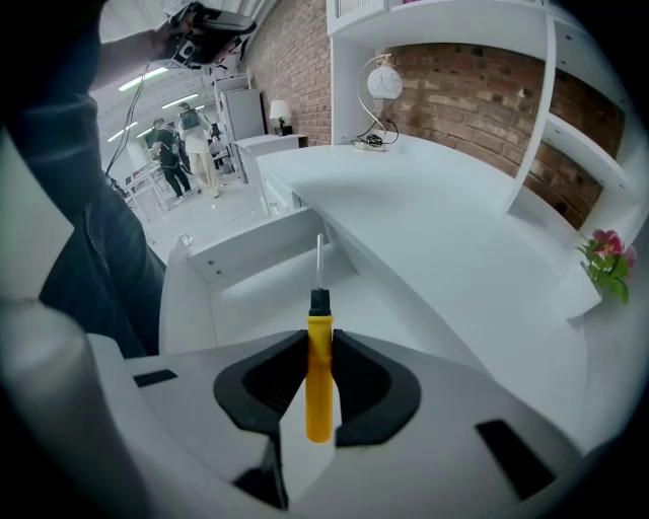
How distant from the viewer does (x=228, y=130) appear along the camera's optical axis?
1816mm

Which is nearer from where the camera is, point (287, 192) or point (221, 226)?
point (287, 192)

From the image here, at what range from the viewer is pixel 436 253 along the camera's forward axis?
0.152 metres

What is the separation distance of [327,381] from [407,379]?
7.0 centimetres

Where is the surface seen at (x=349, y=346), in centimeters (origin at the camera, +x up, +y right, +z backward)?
(-5.5, 1.5, -8.7)

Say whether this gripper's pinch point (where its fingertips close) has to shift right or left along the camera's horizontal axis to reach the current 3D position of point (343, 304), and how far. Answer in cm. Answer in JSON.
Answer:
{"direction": "right", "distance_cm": 3.9}

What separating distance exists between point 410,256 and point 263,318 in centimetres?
24.6

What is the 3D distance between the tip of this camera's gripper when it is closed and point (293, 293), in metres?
0.181

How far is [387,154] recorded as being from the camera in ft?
1.706

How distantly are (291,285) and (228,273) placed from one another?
0.153 meters

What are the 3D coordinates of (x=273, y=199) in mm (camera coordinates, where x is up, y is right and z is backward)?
(206, -180, -496)

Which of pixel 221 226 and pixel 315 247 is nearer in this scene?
pixel 315 247

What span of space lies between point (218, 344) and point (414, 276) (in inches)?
12.14

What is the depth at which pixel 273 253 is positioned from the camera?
0.343 meters

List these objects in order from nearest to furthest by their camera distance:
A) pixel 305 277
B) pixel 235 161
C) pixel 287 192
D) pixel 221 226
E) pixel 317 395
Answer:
pixel 317 395, pixel 305 277, pixel 287 192, pixel 221 226, pixel 235 161

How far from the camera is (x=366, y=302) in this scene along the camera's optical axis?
26.2cm

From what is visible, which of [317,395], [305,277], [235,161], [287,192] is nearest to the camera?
[317,395]

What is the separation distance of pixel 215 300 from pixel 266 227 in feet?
0.600

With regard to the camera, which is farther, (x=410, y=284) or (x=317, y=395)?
(x=410, y=284)

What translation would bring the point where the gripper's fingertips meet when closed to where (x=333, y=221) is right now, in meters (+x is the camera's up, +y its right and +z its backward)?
(0.103, 0.018, -0.095)

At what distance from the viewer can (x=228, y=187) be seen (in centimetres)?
237.9

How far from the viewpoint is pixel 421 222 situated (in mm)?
193

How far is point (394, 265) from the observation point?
14.3cm

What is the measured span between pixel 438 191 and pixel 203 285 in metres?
0.548

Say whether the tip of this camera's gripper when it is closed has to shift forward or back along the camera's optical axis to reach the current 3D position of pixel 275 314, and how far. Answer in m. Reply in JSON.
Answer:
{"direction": "forward", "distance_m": 0.145}

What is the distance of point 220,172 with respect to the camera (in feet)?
9.598

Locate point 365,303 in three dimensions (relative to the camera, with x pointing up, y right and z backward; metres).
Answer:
(-0.081, 0.072, -0.261)
